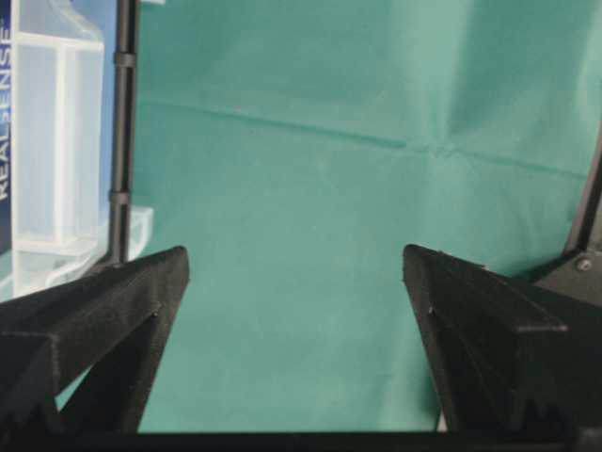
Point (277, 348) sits 0.403 m from the camera.
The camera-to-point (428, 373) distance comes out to 0.404 m.
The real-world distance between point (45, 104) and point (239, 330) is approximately 0.230 m.
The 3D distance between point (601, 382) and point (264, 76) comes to 0.304 m.
